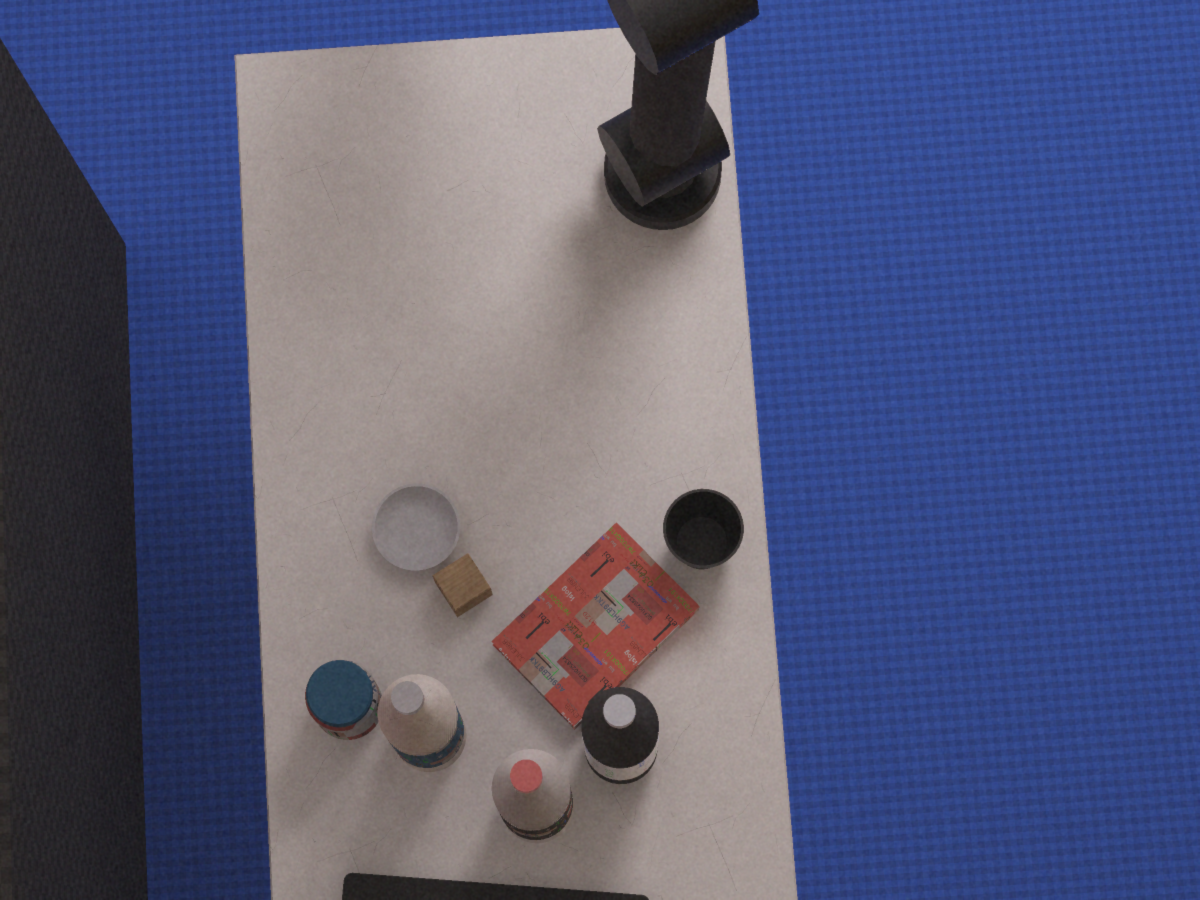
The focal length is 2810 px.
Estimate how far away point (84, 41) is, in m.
3.837
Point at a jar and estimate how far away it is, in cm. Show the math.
Position in the image: (343, 699)
Opposite edges: (319, 725), (369, 674)
Span in the image = sqrt((369 - 319)**2 + (725 - 674)**2) = 71 px
Real span ~ 7.2 cm
Distance from the camera = focal length * real span / span in the image = 2810 * 7.2 / 71 = 285.0 cm
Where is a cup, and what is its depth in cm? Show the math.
Position in the image: (703, 528)
Opposite edges: (663, 529), (743, 529)
Span in the image = 743 - 663 = 80 px
Real span ~ 8.3 cm
Distance from the camera = focal length * real span / span in the image = 2810 * 8.3 / 80 = 291.5 cm
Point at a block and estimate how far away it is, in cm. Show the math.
Position in the image: (462, 585)
Opposite edges: (450, 565), (475, 604)
Span in the image = sqrt((475 - 450)**2 + (604 - 565)**2) = 46 px
Real span ~ 4.9 cm
Distance from the camera = focal length * real span / span in the image = 2810 * 4.9 / 46 = 299.3 cm
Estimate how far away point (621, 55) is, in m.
3.090
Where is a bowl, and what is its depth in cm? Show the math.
Position in the image: (416, 526)
Opposite edges: (372, 526), (459, 526)
Span in the image = 459 - 372 = 87 px
Real span ~ 9.2 cm
Distance from the camera = focal length * real span / span in the image = 2810 * 9.2 / 87 = 297.1 cm
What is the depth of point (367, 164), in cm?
306.6
